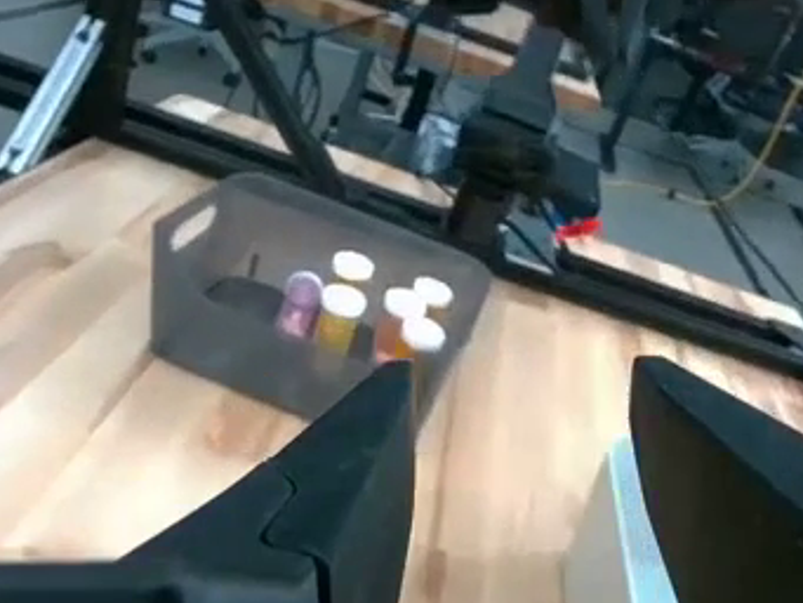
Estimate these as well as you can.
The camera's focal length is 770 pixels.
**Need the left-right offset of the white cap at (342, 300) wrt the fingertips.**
Left by 0.086 m.

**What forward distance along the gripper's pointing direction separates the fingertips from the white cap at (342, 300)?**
Approximately 0.332 m.

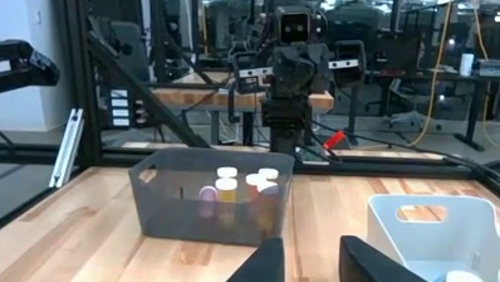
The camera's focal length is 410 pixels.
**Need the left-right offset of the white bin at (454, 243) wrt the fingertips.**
Right by 0.183 m.

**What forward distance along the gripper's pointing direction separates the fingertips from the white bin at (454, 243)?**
Approximately 0.311 m.

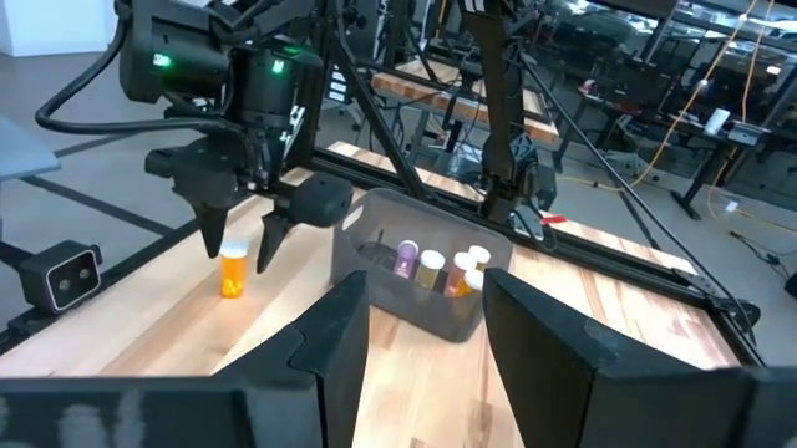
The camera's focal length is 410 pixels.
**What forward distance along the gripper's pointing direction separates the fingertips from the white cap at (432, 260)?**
Approximately 0.312 m.

